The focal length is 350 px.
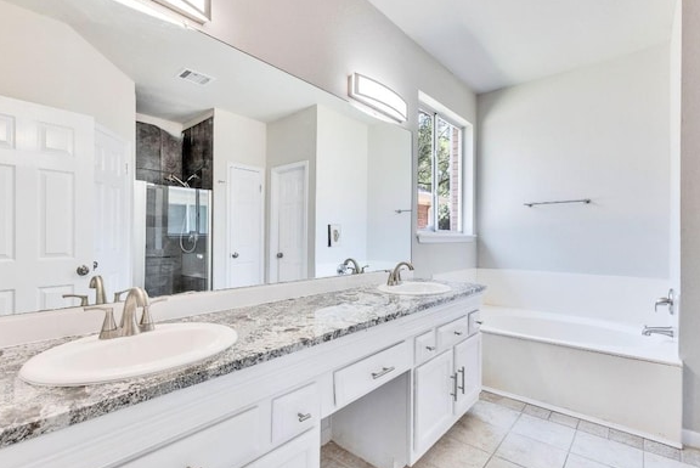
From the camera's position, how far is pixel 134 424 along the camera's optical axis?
659 millimetres

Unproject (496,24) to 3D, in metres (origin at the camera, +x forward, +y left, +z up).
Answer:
(2.37, -0.98, 1.40)

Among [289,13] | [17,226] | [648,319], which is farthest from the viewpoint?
[648,319]

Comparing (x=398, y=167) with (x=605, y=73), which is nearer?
(x=398, y=167)

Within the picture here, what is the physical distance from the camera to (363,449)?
1705 mm

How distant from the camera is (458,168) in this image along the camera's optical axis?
341cm

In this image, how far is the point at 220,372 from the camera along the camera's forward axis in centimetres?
77

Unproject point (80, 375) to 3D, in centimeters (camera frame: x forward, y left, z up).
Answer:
(67, 54, -28)

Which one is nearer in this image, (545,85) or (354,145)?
(354,145)

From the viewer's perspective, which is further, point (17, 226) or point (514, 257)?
point (514, 257)

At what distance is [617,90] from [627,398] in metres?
2.27

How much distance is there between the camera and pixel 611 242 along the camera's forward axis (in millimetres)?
2825

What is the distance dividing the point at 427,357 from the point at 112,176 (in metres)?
1.43

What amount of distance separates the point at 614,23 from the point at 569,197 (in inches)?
49.8

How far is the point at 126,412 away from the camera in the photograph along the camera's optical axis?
2.12ft

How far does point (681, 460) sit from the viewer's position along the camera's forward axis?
1768 mm

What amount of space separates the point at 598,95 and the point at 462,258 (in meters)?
1.70

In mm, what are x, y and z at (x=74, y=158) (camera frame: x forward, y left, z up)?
(992, 817, 223)

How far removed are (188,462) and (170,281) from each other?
0.66m

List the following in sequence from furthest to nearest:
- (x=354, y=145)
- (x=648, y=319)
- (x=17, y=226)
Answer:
1. (x=648, y=319)
2. (x=354, y=145)
3. (x=17, y=226)

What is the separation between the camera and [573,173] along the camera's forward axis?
299cm

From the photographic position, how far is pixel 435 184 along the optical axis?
3.02 m

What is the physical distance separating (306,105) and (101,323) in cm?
130
